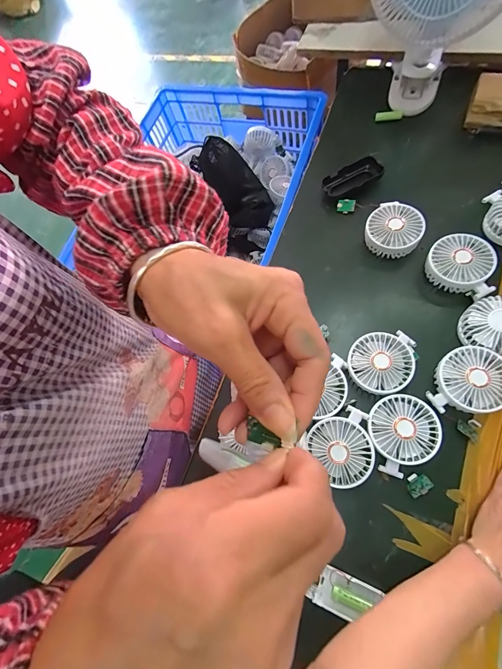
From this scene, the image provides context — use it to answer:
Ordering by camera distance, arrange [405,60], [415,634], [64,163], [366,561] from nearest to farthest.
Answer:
1. [64,163]
2. [415,634]
3. [366,561]
4. [405,60]

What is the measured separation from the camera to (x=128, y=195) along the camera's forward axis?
0.524 feet

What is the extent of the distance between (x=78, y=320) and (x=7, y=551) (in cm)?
16.6

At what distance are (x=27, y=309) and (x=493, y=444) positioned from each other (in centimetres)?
53.4

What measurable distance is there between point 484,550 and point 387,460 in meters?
0.125

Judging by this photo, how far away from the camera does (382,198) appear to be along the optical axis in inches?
21.21

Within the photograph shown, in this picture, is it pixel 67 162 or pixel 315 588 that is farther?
pixel 315 588

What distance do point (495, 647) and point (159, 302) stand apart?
52.2 centimetres

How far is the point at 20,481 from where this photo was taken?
0.198 metres

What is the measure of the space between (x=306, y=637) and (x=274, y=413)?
384mm

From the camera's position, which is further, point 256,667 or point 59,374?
point 59,374

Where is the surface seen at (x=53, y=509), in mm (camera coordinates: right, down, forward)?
(-160, 142, 254)

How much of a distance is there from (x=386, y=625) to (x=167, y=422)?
321mm

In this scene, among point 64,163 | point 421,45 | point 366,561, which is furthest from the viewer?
point 421,45

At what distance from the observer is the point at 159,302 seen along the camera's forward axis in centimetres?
16.3

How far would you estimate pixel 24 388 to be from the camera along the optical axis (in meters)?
0.215

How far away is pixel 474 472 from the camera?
413mm

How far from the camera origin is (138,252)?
0.557 ft

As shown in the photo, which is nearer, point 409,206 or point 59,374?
point 59,374

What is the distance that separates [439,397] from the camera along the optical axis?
1.402ft

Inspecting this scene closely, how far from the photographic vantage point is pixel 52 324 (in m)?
0.213

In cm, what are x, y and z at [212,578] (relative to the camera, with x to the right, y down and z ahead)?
(-1.1, 7.0, 9.0)

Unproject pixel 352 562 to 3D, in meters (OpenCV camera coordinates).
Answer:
(0.131, 0.294, 0.405)
